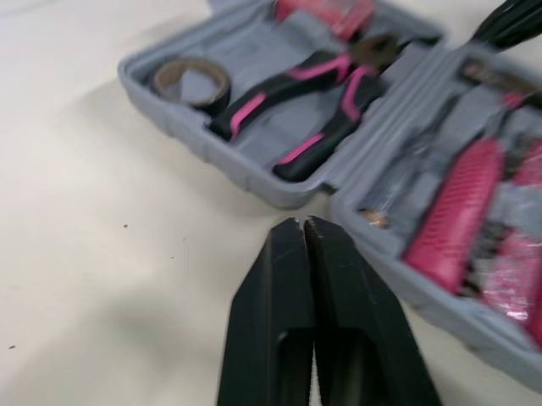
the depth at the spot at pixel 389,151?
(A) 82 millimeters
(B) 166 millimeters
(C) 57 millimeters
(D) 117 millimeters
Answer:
B
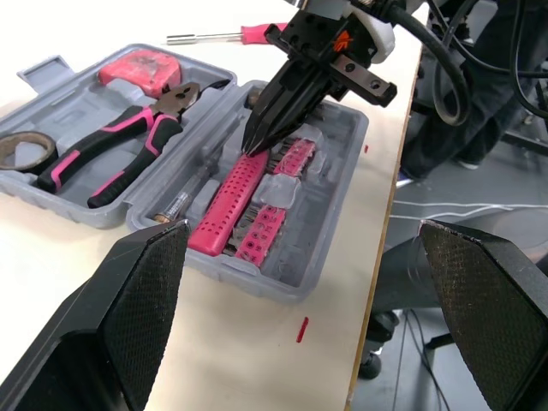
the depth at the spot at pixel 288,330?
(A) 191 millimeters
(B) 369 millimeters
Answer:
A
